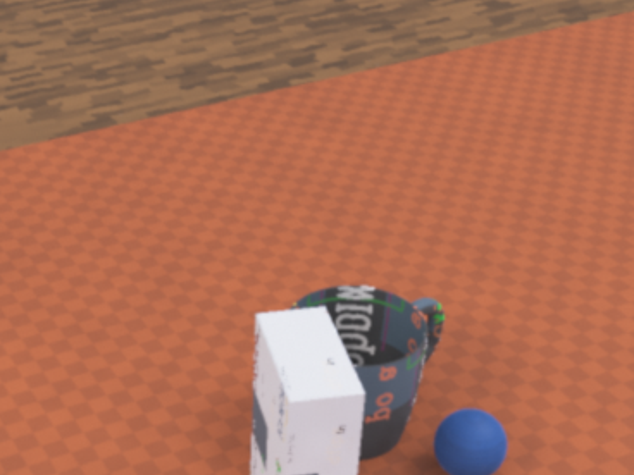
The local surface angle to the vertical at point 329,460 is 0 deg.
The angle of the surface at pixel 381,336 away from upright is 4 deg.
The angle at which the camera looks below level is 31 deg.
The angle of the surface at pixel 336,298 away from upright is 1 deg.
